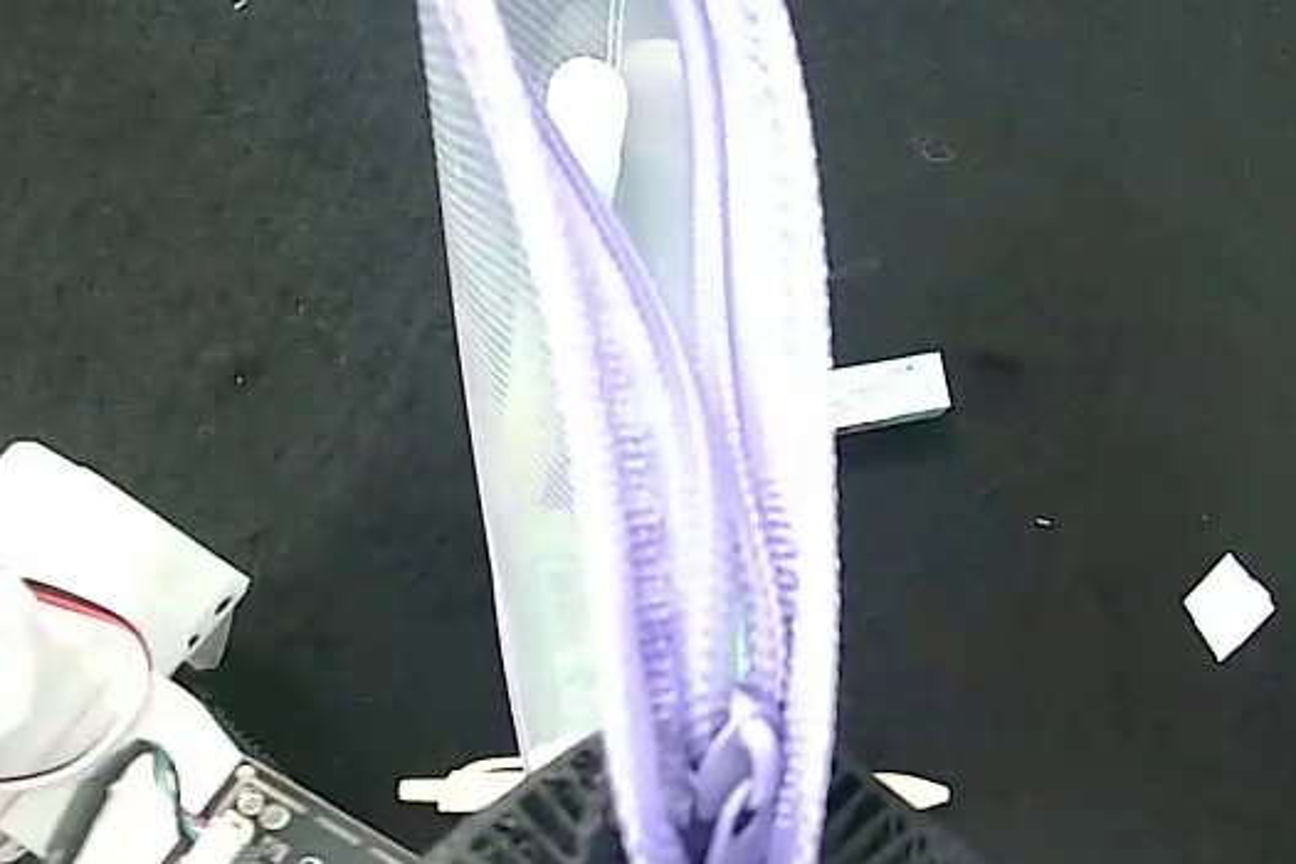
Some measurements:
the white scrap seen at (1225, 606)–the small white block seen at (887, 391) distance (m) ... 0.114
the white scrap grip opening (m) ... 0.022
the small white block depth from viewpoint (m) ... 0.302
nearer item, the white scrap vs the pouch ... pouch
